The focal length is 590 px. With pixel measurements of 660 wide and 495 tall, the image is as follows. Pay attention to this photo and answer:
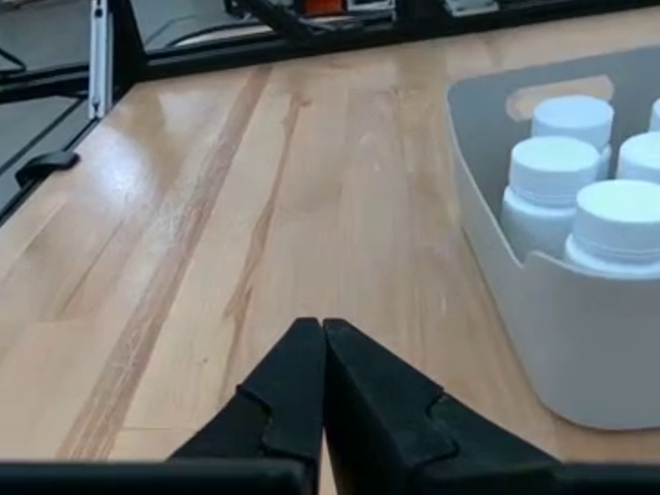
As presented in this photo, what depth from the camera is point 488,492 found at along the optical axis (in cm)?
4.5

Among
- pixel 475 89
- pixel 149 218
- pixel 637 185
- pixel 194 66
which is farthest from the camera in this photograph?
pixel 194 66

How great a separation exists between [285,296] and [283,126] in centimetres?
24.6

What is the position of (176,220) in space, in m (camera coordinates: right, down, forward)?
(-0.112, -0.020, 0.418)

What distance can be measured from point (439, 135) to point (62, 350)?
0.32 metres

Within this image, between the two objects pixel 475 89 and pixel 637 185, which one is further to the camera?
pixel 475 89

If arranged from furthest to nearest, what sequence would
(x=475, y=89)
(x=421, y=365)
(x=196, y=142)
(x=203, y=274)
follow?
(x=196, y=142), (x=203, y=274), (x=475, y=89), (x=421, y=365)

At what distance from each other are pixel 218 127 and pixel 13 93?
0.38 metres

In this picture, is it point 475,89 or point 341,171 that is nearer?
point 475,89

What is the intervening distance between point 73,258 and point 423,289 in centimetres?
23.9

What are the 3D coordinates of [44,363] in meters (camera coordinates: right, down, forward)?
(-0.158, 0.064, 0.308)

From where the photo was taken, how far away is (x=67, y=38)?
3.62 meters

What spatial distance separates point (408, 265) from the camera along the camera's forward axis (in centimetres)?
34.2

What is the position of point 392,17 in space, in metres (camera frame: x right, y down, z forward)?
(0.071, -0.269, 0.692)

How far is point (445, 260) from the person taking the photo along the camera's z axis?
341 mm

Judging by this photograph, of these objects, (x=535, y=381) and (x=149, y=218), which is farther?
(x=149, y=218)

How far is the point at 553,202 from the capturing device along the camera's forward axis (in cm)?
27.1

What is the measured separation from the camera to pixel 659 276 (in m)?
0.19

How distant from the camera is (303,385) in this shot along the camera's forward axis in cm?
7.6

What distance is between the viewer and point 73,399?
0.927 feet

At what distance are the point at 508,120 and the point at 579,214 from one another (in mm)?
113

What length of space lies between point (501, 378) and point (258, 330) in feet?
0.40

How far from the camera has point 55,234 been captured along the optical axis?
42.4 centimetres
